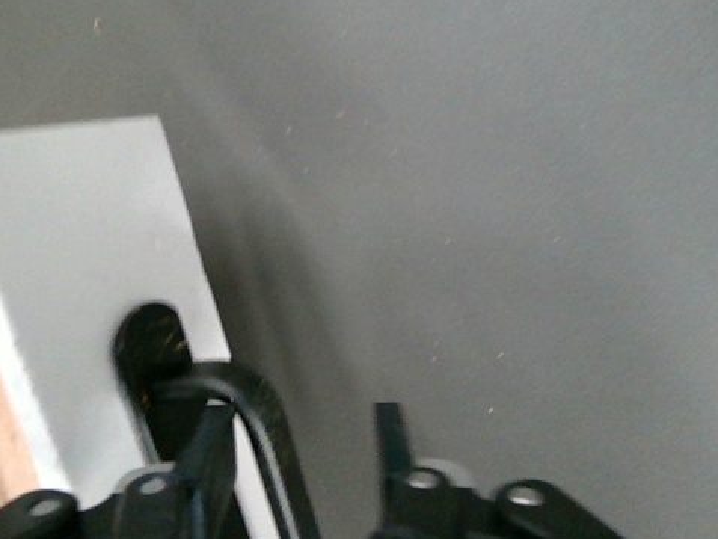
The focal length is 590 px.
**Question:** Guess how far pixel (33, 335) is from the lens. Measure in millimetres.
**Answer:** Roughly 134 millimetres.

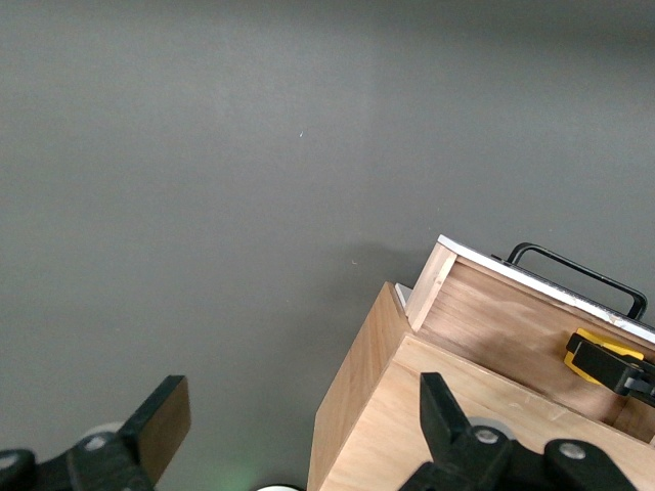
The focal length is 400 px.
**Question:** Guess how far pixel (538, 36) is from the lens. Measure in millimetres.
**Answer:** Roughly 536 millimetres.

